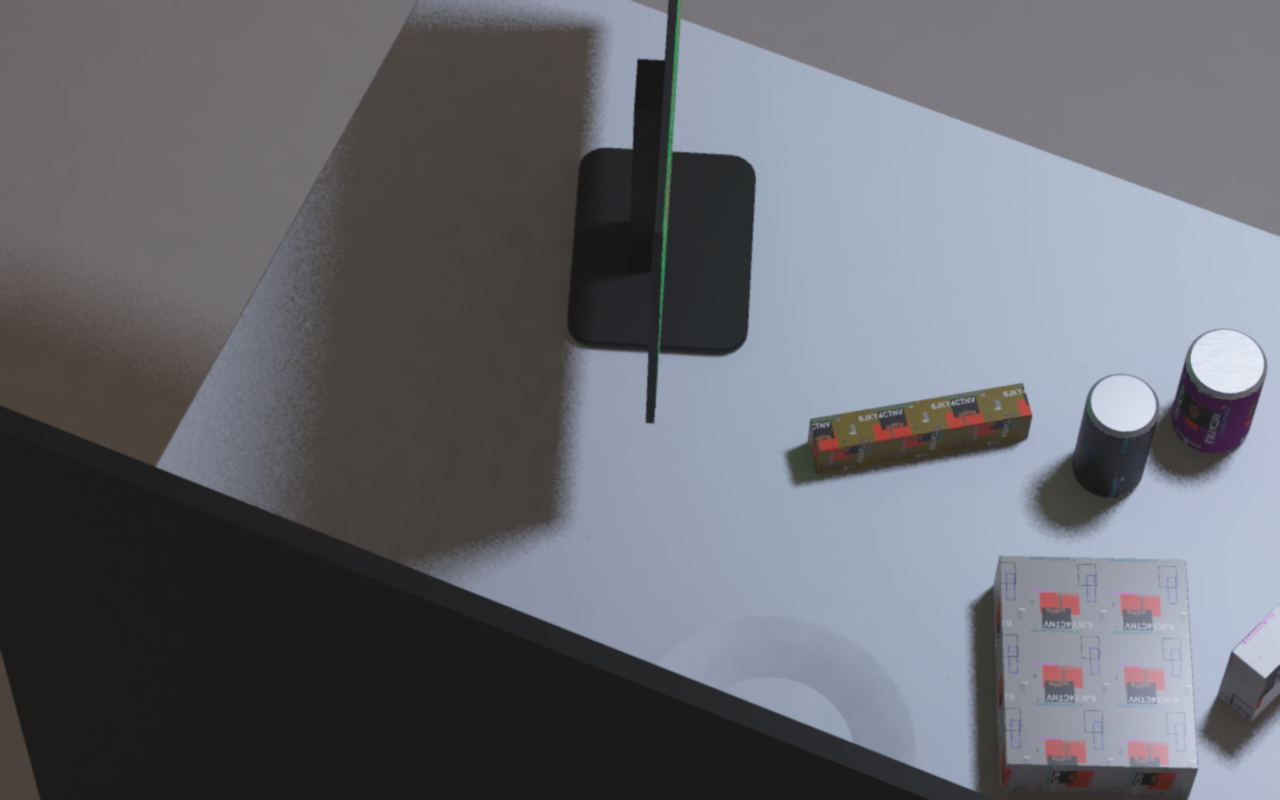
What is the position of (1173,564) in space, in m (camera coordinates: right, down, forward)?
(0.477, 0.147, 3.629)

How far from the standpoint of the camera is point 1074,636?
3.592 meters

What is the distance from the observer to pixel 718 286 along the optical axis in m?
3.822

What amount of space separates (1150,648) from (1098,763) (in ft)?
0.405

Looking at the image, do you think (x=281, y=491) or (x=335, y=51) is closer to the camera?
(x=281, y=491)

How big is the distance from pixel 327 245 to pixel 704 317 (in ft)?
1.201

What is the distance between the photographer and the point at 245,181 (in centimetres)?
486.5

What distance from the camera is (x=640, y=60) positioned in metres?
3.622

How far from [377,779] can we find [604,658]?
42.8cm

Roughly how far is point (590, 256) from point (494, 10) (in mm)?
305

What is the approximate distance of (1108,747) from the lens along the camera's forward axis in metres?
3.539

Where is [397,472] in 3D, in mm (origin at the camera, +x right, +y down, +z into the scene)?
(-223, 67, 3728)

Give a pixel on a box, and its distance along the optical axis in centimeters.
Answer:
(1094,676), 357.3 centimeters

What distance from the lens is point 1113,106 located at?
4.942 metres

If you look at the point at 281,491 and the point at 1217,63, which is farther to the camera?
the point at 1217,63

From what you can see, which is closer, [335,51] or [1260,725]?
[1260,725]

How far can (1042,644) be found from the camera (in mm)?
3587

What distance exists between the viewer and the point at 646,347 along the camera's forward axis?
3.791 metres
